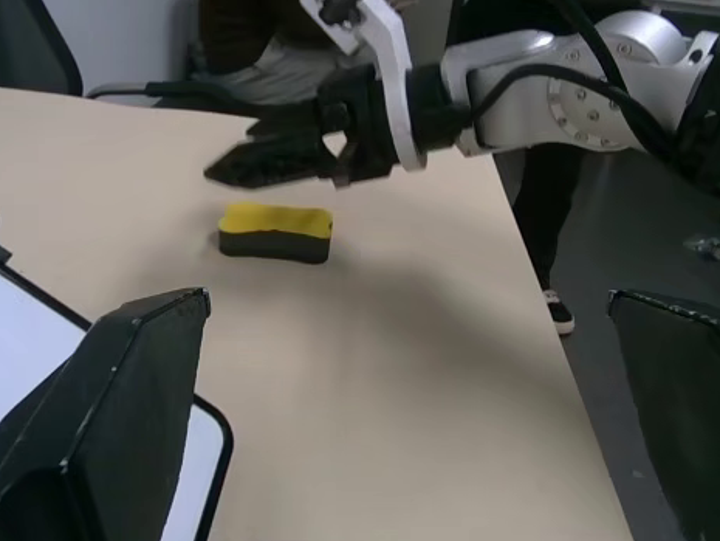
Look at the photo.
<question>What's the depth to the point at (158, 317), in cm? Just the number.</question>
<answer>8.0</answer>
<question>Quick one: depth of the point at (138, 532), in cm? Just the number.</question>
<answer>7.2</answer>
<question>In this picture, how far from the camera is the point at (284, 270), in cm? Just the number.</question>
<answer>36.8</answer>
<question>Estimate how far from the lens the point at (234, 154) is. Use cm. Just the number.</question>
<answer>35.8</answer>
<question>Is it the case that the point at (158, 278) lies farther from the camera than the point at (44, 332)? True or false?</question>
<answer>true</answer>
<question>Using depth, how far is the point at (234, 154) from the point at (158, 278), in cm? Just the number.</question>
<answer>8.4</answer>
